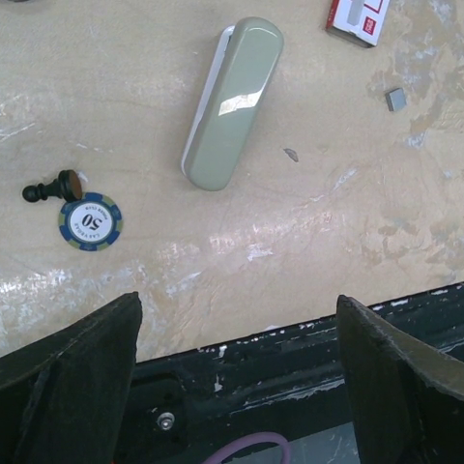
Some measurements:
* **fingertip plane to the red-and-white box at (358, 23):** 22 cm
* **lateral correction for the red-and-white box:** Right
